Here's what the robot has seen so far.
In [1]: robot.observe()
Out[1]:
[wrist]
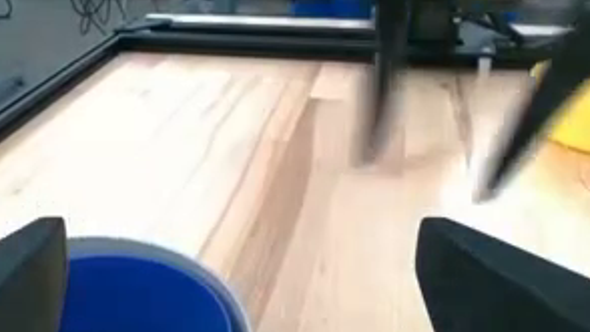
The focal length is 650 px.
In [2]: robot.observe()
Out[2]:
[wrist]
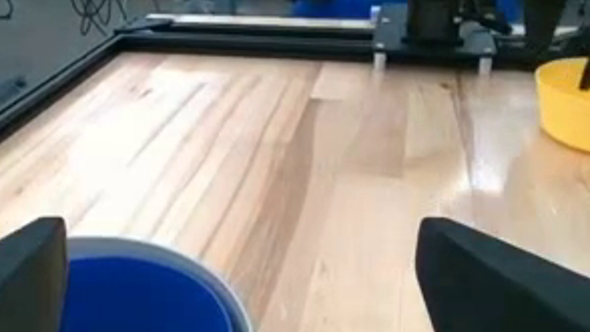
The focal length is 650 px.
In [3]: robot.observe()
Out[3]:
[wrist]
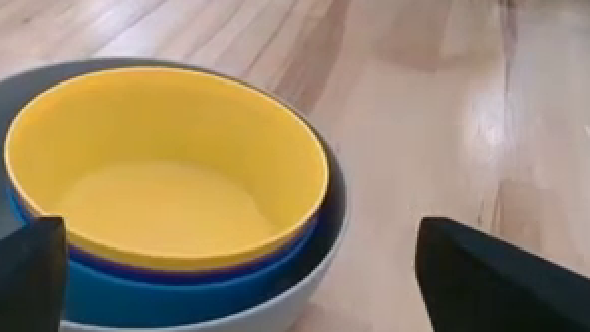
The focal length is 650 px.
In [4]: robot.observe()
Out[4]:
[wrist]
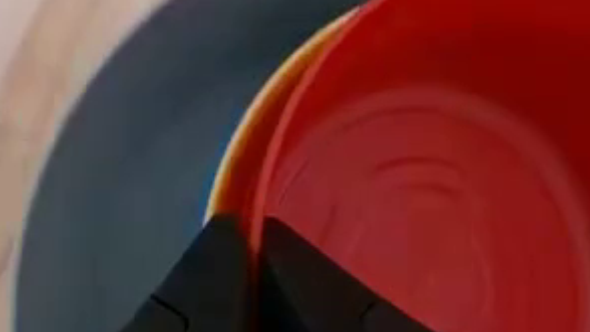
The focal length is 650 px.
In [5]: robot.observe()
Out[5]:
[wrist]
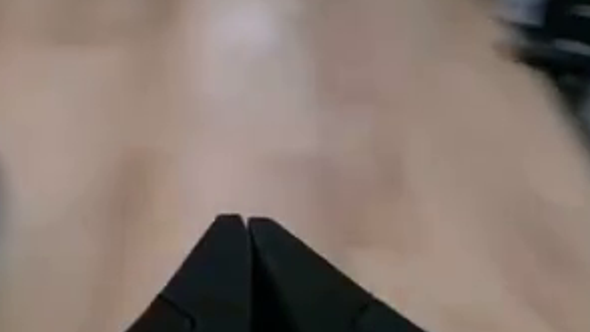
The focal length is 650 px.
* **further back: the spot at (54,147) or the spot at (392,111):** spot at (392,111)
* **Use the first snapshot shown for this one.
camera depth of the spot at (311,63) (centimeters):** 75
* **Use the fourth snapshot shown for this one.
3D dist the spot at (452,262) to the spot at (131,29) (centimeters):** 10
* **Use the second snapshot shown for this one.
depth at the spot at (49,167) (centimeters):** 51
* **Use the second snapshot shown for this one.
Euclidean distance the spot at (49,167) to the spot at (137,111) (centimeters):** 13
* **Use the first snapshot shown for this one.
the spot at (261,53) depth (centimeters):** 78
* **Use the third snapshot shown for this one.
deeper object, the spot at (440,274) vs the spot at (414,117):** spot at (414,117)
